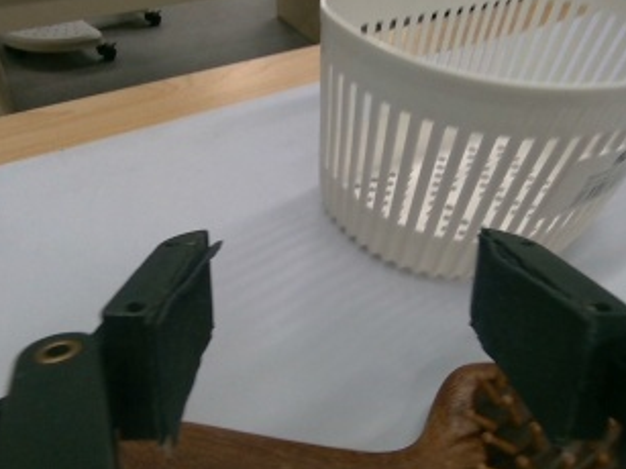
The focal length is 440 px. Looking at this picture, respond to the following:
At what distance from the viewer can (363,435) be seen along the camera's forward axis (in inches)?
6.20

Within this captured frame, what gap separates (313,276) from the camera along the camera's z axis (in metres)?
0.21

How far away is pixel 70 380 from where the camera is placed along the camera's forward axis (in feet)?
0.20

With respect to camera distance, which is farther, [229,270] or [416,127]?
[229,270]

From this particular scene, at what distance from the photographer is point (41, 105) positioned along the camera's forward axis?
54.56 inches

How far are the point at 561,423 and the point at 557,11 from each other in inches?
9.22

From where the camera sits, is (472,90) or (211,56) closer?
(472,90)

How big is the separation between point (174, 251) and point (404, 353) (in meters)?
0.12

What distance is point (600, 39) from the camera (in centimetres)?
23.0

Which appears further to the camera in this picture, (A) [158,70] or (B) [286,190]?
(A) [158,70]

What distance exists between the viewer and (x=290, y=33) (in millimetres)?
1845

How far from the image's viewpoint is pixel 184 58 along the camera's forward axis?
1.65m

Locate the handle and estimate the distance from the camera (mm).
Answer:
(272, 453), 137 mm

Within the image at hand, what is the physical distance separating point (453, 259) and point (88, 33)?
176.7cm

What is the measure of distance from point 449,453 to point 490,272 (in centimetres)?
7.5

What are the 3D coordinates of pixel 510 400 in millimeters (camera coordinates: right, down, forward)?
(66, 55, 149)

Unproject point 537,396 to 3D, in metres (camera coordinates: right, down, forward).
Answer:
(0.041, 0.030, 0.083)

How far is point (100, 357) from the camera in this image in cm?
6.7
